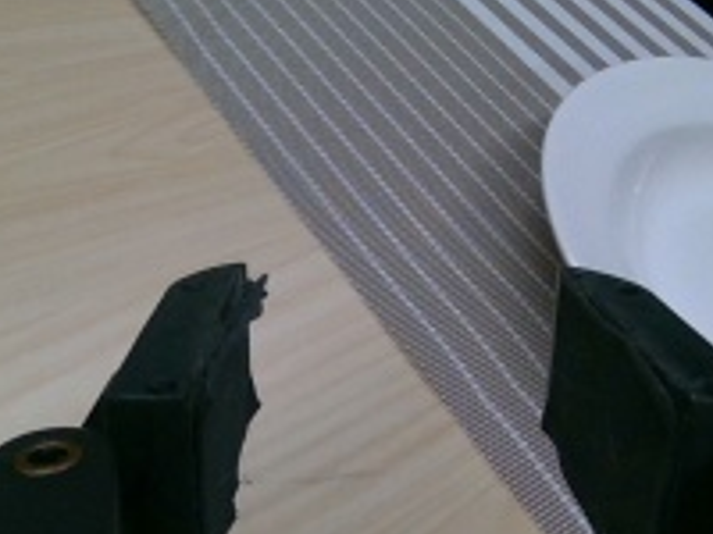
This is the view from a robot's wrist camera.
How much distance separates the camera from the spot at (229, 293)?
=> It's about 0.094 m away.
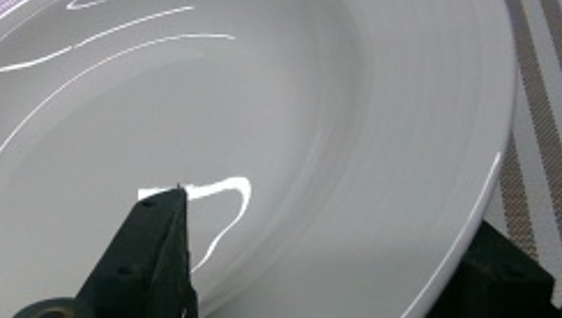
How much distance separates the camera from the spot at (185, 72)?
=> It's about 0.170 m away.
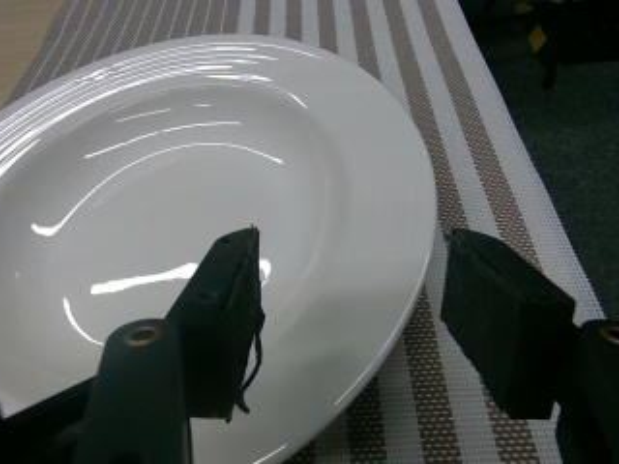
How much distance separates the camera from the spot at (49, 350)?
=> It's about 0.158 m away.
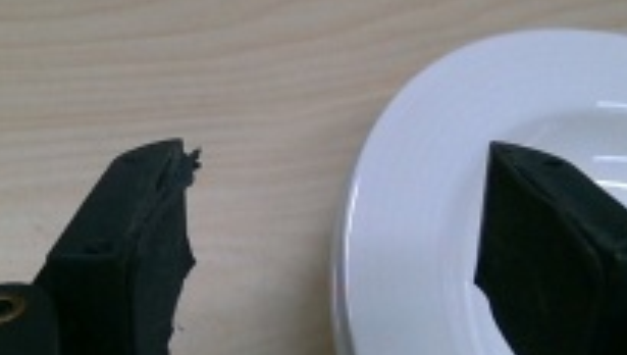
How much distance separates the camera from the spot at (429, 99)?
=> It's about 0.201 m away.
